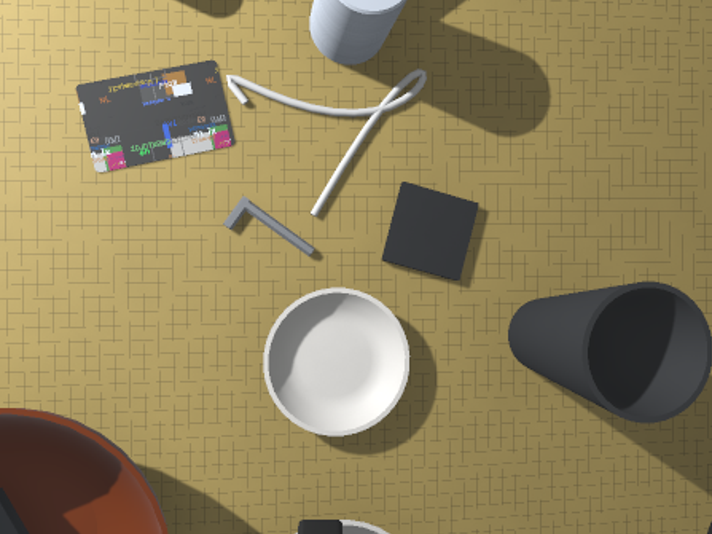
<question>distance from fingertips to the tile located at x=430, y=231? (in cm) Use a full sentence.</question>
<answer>From the fingertips, the distance to the tile located at x=430, y=231 comes to 28.5 centimetres.</answer>
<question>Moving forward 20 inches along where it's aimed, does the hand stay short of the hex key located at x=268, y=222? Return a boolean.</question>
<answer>false</answer>
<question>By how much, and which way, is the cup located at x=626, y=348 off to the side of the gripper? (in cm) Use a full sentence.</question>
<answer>Measured sideways from the fingers, the position of the cup located at x=626, y=348 is 14.3 centimetres to the right.</answer>
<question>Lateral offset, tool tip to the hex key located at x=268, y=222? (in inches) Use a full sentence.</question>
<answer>Compared with the fingertips, the hex key located at x=268, y=222 sits off to the side by 2.7 inches to the left.</answer>
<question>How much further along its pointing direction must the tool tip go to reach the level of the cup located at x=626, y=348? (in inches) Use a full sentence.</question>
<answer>The cup located at x=626, y=348 lies ahead of the gripper tips, along the gripper axis, by 8.8 inches.</answer>
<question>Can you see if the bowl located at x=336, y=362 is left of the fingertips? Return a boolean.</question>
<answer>true</answer>
